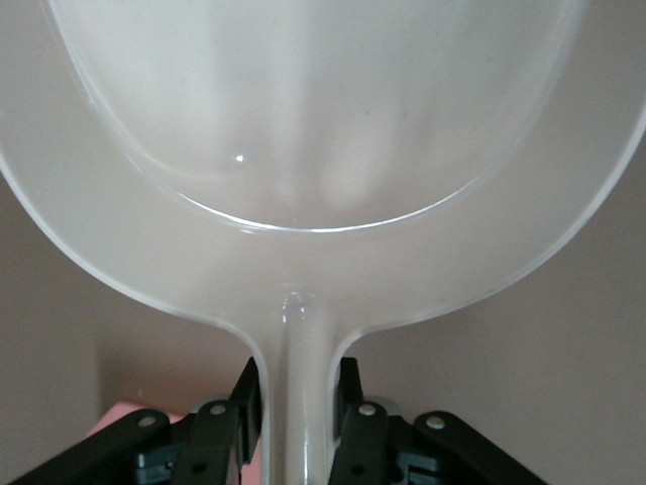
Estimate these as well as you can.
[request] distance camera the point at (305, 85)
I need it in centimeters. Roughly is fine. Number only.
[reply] 16
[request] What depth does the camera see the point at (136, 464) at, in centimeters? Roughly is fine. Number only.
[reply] 10
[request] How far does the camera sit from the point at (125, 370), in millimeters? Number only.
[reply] 340
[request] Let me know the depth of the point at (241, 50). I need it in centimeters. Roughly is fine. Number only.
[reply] 16
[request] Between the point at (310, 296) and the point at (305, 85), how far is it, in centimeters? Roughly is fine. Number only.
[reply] 9
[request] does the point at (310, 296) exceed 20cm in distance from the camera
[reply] No
